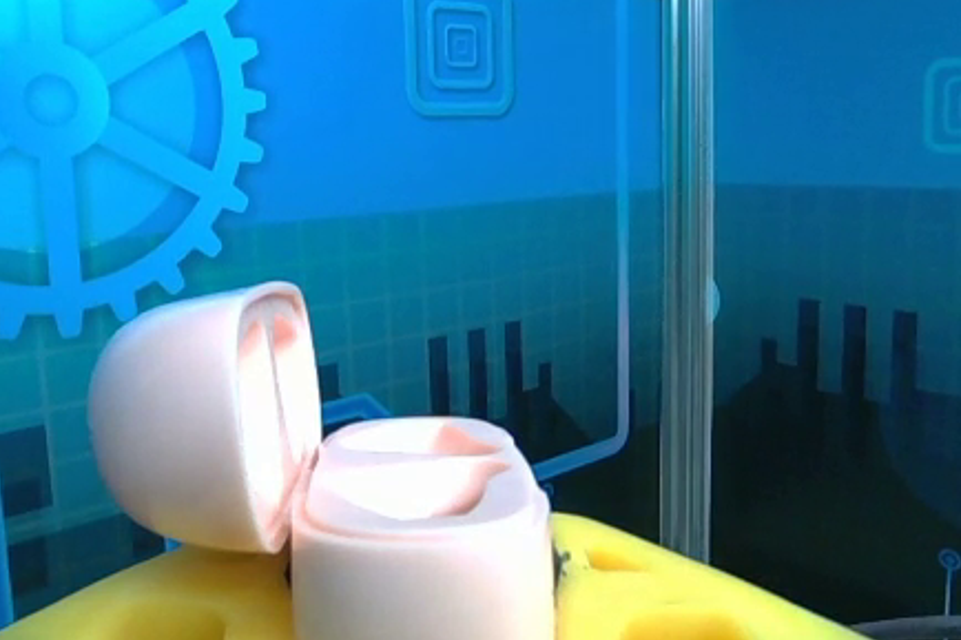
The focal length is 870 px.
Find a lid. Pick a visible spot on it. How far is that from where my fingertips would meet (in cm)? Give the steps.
Where the fingertips would meet: at (427, 565), depth ≈ 9.3 cm
Lid: at (202, 404), depth ≈ 7.0 cm
Ahead = object depth - fingertip depth = 7.0 - 9.3 = -2.3 cm
Right of the fingertips ≈ -1.9 cm
Down from the fingertips ≈ -2.2 cm
Total distance = sqrt(ahead^2 + right^2 + down^2) = sqrt((-2.3)^2 + (-1.9)^2 + (-2.2)^2) = 3.7 cm
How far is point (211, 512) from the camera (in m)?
0.07
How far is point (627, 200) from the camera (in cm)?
85.0
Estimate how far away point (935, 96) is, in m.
0.70
